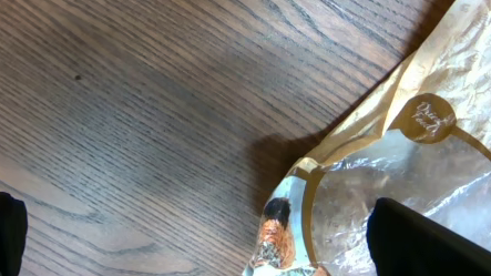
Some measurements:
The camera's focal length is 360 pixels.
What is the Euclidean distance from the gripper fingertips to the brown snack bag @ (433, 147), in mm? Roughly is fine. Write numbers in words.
one hundred twenty-seven millimetres

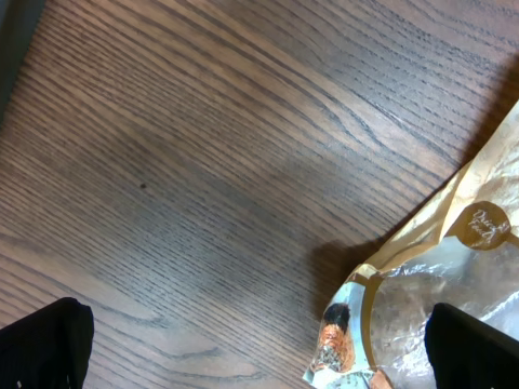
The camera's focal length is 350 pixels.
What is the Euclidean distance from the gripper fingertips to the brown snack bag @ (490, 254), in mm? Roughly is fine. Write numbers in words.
one hundred twenty-seven millimetres

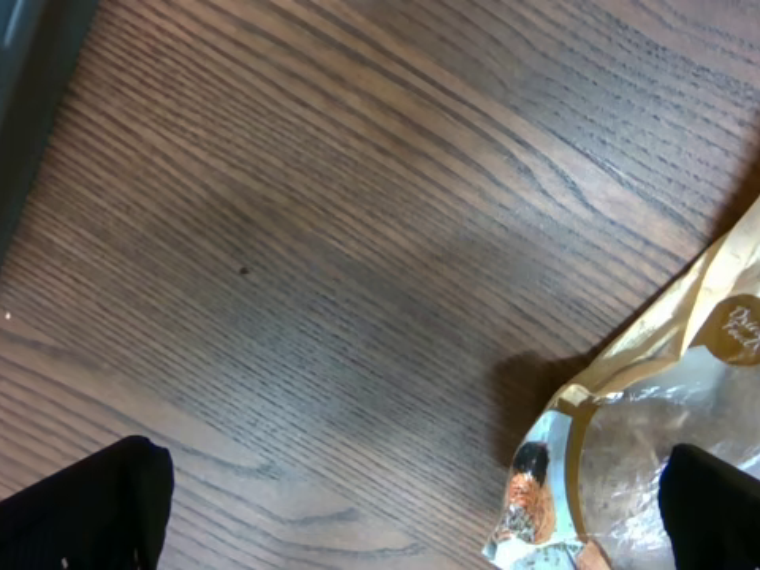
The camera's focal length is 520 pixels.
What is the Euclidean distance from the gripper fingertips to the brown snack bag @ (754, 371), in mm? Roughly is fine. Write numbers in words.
one hundred twenty-seven millimetres

